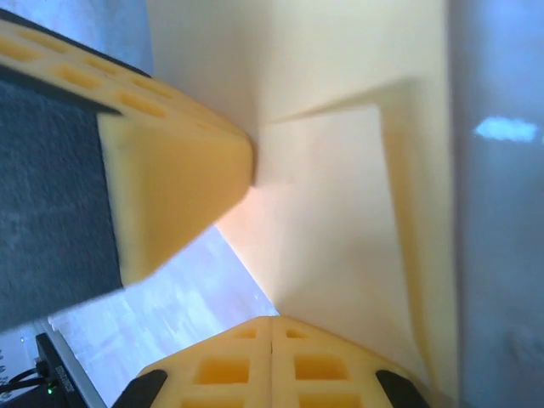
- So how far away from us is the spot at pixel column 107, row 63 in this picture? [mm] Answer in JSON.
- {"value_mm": 84}
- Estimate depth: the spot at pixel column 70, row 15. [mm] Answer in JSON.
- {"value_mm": 155}
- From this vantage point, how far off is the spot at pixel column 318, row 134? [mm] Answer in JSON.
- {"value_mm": 72}
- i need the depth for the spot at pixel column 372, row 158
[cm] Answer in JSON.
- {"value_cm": 6.5}
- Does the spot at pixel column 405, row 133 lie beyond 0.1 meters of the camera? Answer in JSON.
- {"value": false}
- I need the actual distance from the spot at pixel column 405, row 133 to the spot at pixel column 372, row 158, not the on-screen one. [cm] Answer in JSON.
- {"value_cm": 0.8}
